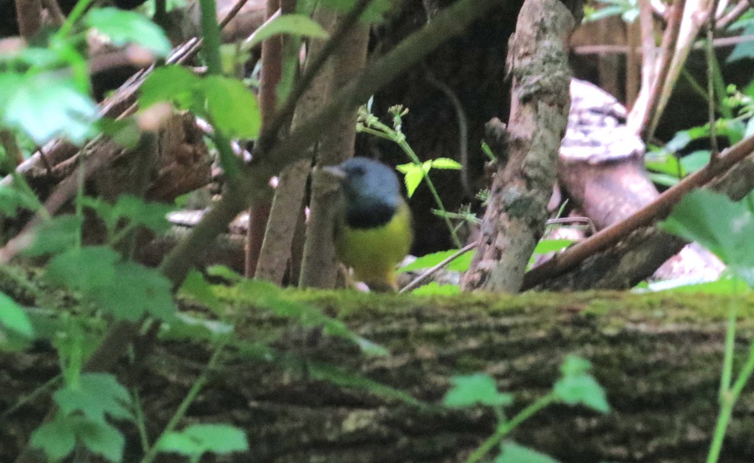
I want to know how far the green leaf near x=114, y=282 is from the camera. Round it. 49 cm.
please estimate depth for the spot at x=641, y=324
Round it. 59 cm.
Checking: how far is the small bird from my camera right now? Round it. 86 cm.
